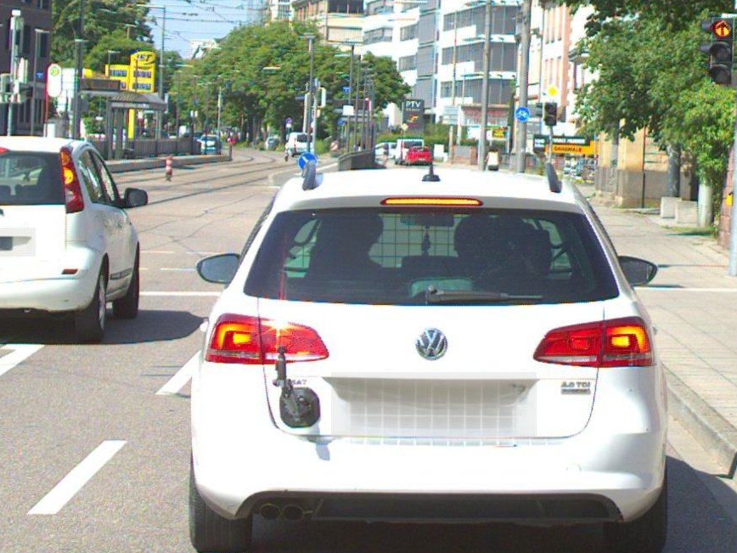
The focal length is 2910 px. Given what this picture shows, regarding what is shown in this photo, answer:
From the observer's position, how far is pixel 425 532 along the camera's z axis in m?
9.67

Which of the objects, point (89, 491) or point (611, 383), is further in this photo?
point (89, 491)

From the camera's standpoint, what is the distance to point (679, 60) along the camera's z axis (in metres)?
61.8

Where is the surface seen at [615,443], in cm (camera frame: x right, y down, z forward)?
(82, 55, 969)

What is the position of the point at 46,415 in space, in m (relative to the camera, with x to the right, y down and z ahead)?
(-1.85, 0.79, 16.76)

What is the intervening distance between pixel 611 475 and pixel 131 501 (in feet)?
12.0

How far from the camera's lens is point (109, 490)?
1314cm

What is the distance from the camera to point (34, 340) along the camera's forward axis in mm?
22521

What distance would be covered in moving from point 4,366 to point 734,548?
30.9 feet

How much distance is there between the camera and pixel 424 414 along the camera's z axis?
31.8 feet

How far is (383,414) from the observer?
964 cm

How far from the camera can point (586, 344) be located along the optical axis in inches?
382

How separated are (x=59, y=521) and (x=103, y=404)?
212 inches

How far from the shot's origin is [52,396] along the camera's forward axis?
18.0m

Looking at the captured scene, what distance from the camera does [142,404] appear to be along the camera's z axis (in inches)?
690

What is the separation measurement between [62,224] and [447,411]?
12.6m

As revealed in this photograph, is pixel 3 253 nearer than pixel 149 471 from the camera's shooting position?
No

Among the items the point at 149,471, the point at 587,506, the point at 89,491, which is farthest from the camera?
the point at 149,471

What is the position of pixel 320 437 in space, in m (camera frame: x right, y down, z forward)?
(-0.16, 0.52, 9.63)

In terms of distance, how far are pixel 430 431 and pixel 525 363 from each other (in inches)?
17.0

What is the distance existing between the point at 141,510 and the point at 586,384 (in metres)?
3.25

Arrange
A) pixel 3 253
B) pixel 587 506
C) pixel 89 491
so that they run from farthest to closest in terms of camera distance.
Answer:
pixel 3 253 > pixel 89 491 > pixel 587 506
